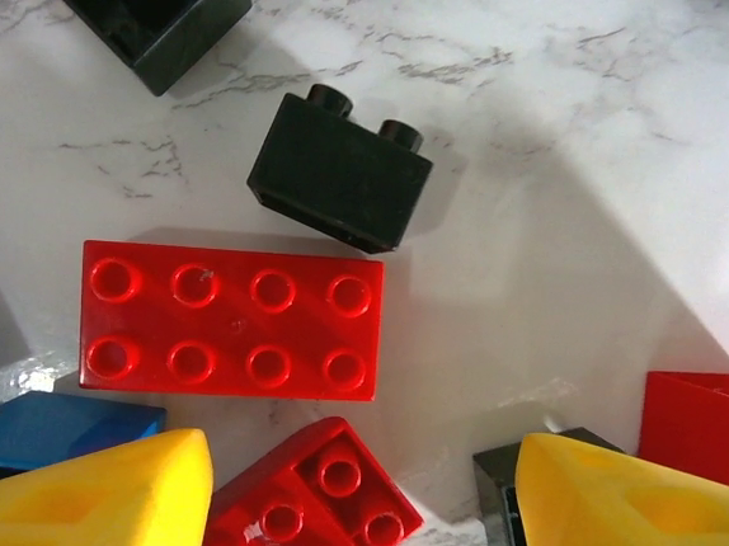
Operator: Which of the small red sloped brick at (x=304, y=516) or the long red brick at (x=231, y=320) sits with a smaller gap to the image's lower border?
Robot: the small red sloped brick
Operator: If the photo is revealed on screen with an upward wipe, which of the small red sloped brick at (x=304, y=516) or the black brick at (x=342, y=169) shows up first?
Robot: the small red sloped brick
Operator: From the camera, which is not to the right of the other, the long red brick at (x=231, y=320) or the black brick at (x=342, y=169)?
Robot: the long red brick
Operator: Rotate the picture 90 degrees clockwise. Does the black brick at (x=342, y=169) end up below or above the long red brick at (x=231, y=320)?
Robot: below
